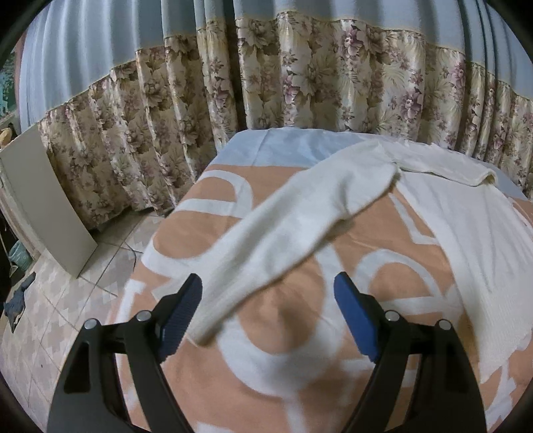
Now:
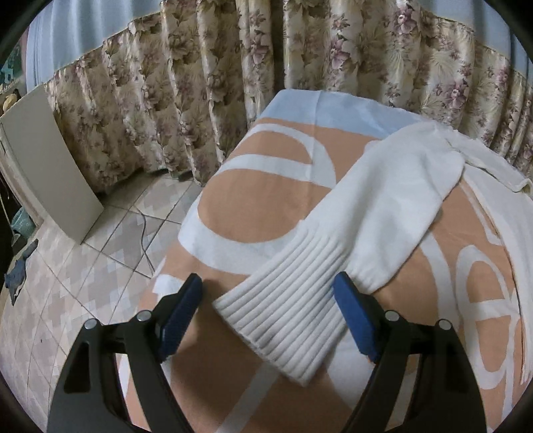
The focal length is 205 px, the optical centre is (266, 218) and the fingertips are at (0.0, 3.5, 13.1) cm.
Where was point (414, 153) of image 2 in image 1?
[337, 174]
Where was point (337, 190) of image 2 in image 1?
[246, 218]
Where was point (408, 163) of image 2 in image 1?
[325, 184]
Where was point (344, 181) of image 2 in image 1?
[254, 211]
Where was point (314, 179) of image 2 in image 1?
[233, 212]
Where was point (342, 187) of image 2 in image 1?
[250, 215]
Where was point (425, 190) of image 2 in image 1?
[327, 207]
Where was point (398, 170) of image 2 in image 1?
[313, 192]
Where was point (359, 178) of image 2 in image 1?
[267, 206]
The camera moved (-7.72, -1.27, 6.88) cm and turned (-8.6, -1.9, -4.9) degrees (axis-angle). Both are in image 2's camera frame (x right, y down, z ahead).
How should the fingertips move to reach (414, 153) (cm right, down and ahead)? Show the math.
In image 1: (337, 174)
Lens distortion: too large to triangulate
Depth ≈ 22.8 cm
Right of the camera ≈ 21.2 cm
Down from the camera ≈ -9.4 cm
From the fingertips = (right, down, depth) - fingertips = (21.2, -9.4, 22.8) - (0.0, 3.5, 13.1) = (21.2, -12.9, 9.7) cm
If I closed now, would that point be between the fingertips? no
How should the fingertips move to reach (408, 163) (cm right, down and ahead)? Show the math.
In image 1: (325, 184)
Lens distortion: too large to triangulate
Depth ≈ 20.1 cm
Right of the camera ≈ 17.4 cm
Down from the camera ≈ -6.8 cm
From the fingertips = (right, down, depth) - fingertips = (17.4, -6.8, 20.1) - (0.0, 3.5, 13.1) = (17.4, -10.3, 7.0) cm
If I closed now, would that point be between the fingertips? no
